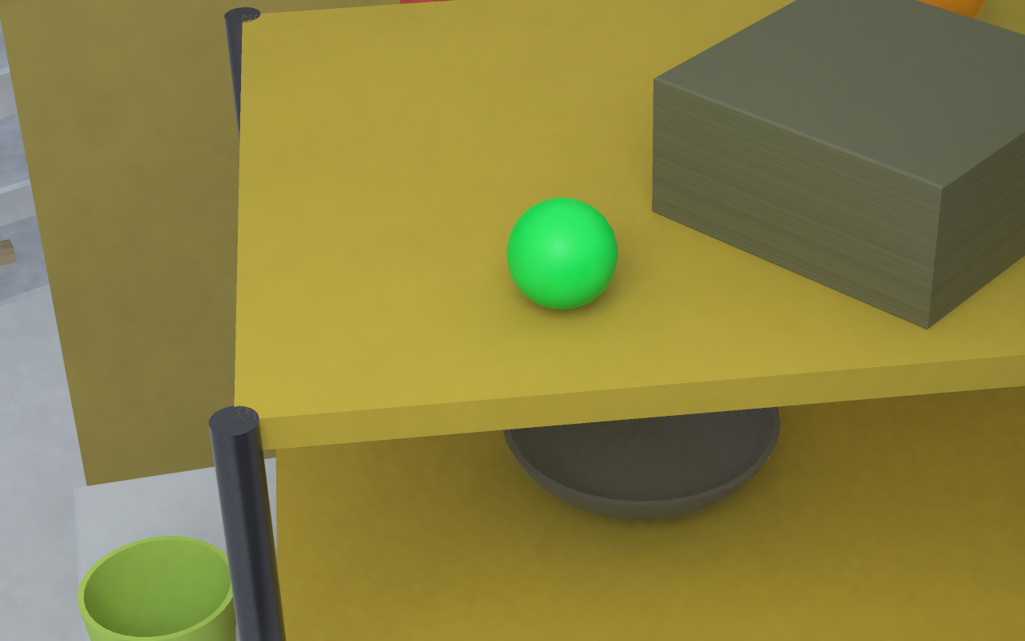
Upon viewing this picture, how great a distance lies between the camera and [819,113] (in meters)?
0.723

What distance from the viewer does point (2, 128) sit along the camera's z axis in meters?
2.577

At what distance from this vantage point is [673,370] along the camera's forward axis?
27.37 inches

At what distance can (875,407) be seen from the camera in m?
0.942

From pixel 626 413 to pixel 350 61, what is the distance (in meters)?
0.276

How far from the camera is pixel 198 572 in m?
1.006

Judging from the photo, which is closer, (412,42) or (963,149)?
(963,149)

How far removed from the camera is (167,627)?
102.4 centimetres

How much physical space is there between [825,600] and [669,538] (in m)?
0.074

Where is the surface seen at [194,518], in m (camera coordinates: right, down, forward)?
(-0.182, 0.113, 1.163)

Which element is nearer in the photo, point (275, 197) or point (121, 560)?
point (275, 197)

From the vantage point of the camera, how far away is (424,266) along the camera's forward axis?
0.756 metres

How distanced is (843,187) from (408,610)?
26.2 centimetres

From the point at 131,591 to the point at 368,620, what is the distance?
0.220 metres

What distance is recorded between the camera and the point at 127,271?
1.405 meters

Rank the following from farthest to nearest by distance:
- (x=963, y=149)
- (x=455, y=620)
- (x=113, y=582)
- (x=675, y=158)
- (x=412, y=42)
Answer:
(x=113, y=582) > (x=412, y=42) > (x=455, y=620) > (x=675, y=158) > (x=963, y=149)

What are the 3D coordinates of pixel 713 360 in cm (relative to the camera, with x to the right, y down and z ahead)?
(7.0, 1.4, 70.0)

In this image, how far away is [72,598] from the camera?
2.066 meters

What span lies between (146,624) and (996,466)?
426mm

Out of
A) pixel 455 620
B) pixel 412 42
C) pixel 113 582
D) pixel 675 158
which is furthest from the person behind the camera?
pixel 113 582

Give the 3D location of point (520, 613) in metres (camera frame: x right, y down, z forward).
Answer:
(0.003, 0.120, 0.832)

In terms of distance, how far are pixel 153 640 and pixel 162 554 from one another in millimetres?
72
